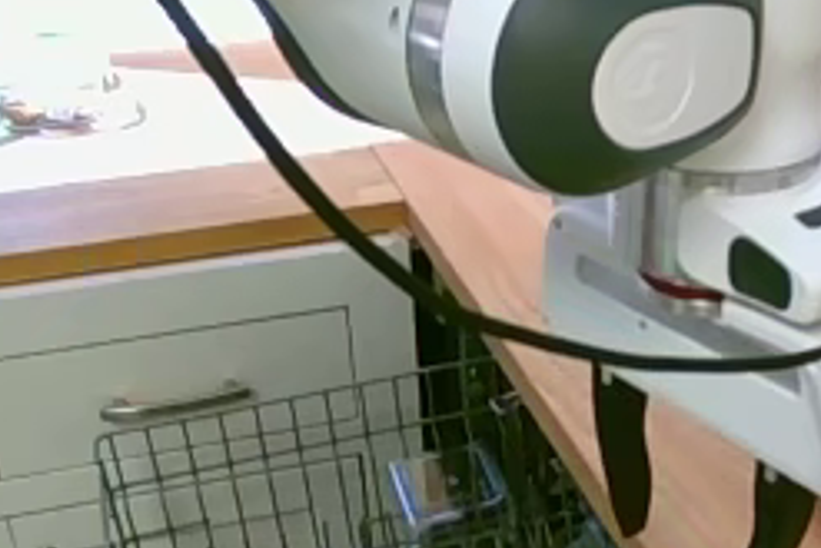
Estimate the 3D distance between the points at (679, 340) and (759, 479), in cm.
7.1
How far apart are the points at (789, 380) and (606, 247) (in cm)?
11.5
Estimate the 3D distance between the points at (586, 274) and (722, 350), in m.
0.094
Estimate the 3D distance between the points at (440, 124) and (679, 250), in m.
0.115
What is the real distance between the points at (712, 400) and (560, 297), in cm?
10.8
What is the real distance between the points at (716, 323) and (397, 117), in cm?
16.2
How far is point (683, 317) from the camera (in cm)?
56.3
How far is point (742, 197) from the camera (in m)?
0.496
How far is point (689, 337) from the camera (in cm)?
56.0
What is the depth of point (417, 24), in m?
0.431
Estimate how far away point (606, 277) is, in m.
0.597
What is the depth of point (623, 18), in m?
0.397
